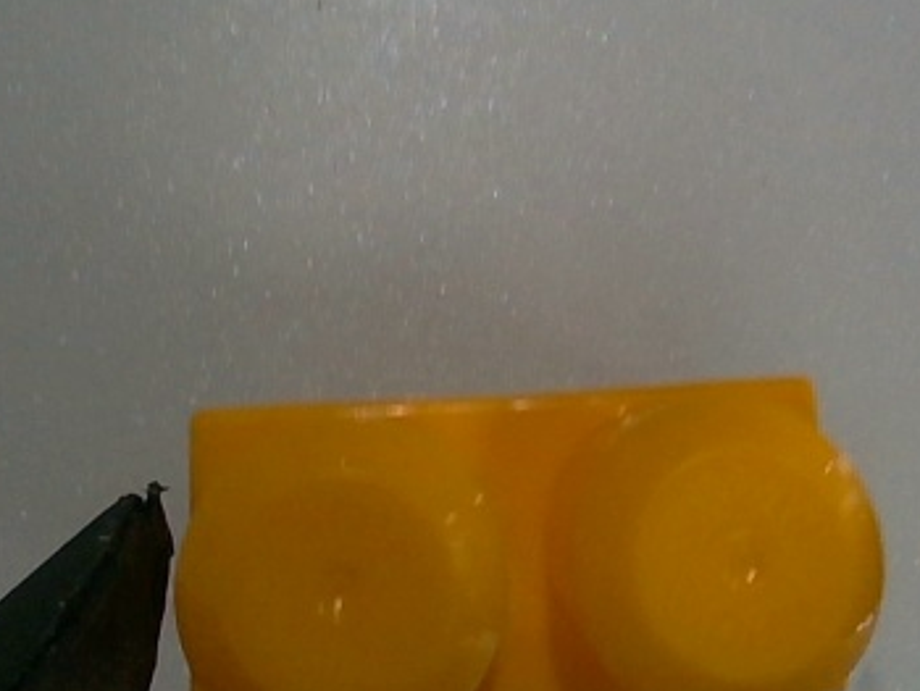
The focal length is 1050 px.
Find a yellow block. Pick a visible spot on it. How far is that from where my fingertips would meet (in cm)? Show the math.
Where the fingertips would meet: pixel (561, 478), depth ≈ 10.2 cm
Yellow block: pixel (408, 568), depth ≈ 7.9 cm
Forward = object depth - fingertip depth = 7.9 - 10.2 = -2.3 cm
Right of the fingertips ≈ -1.4 cm
Down from the fingertips ≈ 0.2 cm
Distance = √(forward² + right² + down²) = √((-2.3)² + (-1.4)² + 0.2²) = 2.7 cm
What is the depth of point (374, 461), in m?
0.082
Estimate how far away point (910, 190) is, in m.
0.154
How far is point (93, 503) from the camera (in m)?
0.137
